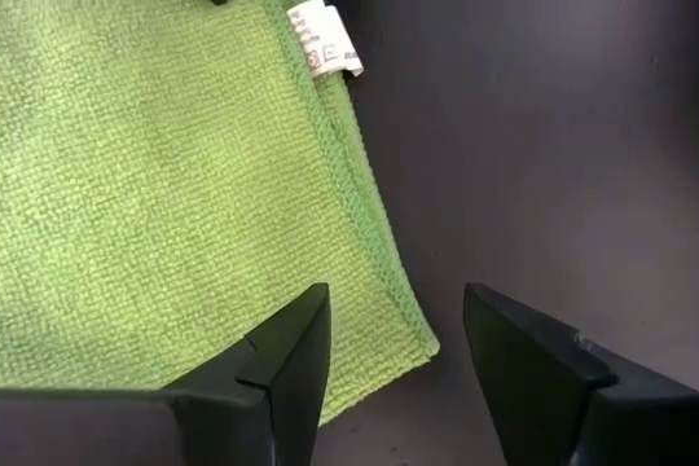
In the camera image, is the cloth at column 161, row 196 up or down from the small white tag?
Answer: Down.
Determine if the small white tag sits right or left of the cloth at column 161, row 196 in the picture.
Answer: Right.
